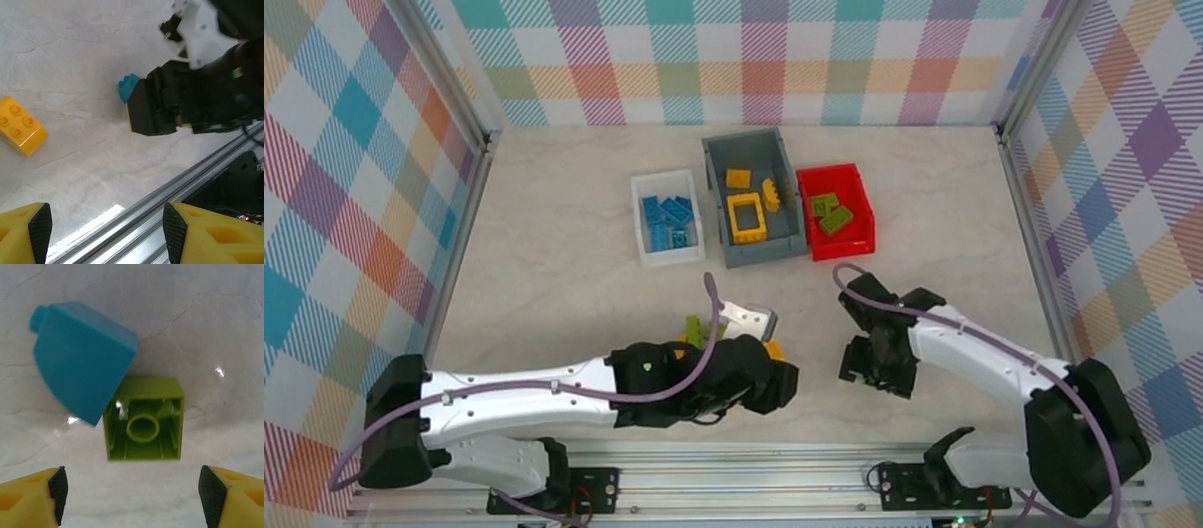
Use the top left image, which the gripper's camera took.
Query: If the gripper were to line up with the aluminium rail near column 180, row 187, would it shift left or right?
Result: Right
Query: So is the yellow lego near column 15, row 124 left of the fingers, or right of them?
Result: Left
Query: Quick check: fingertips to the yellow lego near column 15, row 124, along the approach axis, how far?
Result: Around 125 mm
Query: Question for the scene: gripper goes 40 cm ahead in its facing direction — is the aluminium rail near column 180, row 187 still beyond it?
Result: Nope
